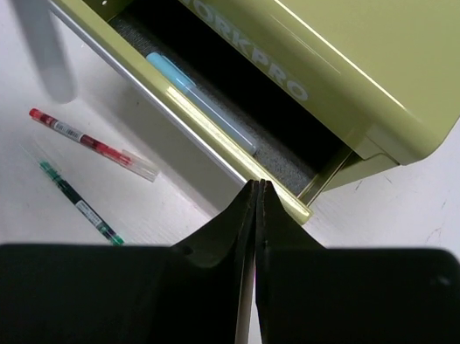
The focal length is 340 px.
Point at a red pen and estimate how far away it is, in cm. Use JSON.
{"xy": [135, 163], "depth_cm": 35.1}
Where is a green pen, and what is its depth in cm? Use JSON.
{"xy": [35, 152], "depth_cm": 34.1}
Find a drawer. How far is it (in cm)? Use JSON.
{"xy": [121, 12], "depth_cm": 30.2}
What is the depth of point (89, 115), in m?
0.36
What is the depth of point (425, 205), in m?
0.40
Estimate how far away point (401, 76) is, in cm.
19.4
